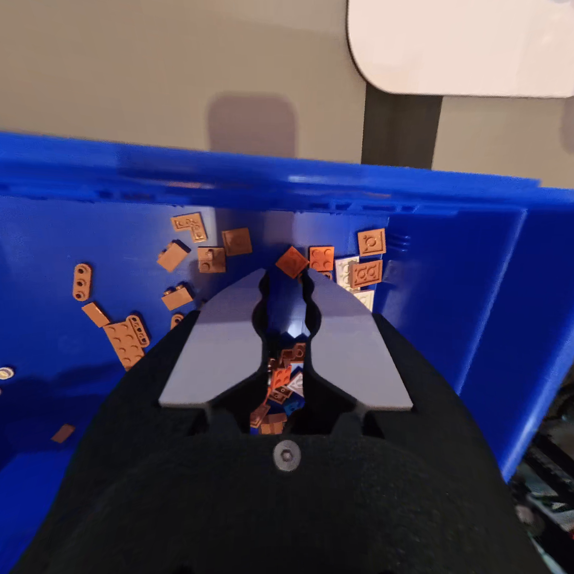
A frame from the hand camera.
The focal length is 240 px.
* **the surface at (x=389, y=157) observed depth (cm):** 14.9
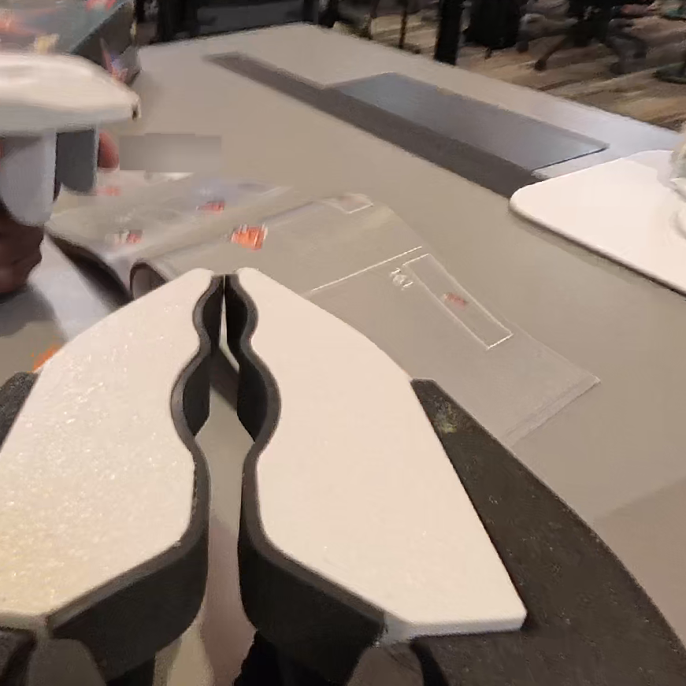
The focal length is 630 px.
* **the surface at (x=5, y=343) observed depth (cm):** 28.2
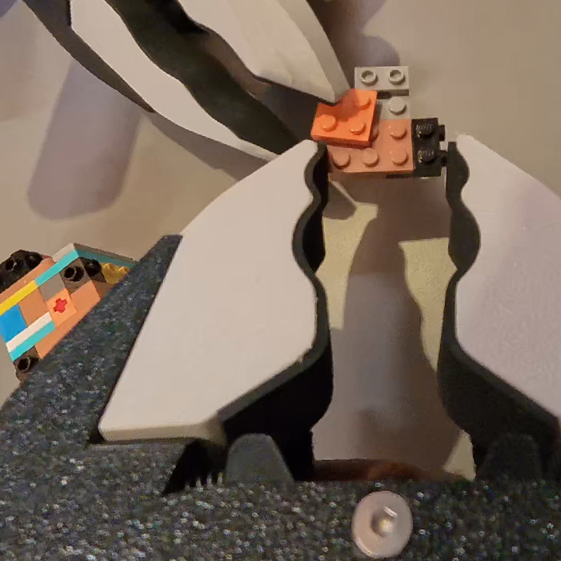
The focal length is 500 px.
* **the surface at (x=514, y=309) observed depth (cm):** 7.4
